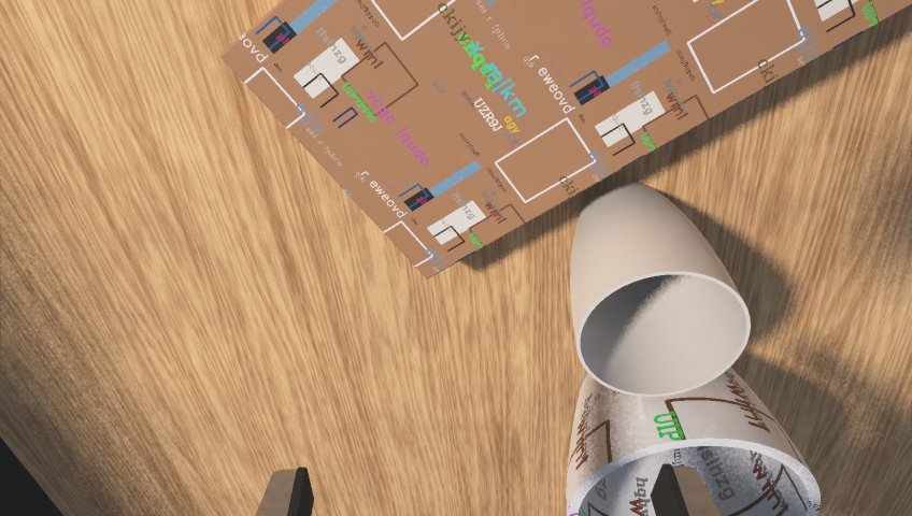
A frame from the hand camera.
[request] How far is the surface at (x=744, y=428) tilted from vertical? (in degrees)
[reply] 4 degrees
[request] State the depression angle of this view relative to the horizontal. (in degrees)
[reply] 55 degrees
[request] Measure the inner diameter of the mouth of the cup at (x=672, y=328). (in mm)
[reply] 52 millimeters
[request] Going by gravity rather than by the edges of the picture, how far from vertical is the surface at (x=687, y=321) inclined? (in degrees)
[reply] 4 degrees
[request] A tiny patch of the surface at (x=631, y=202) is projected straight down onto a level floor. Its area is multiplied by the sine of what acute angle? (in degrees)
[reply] 9 degrees
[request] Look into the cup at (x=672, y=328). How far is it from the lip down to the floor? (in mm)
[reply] 68 millimeters
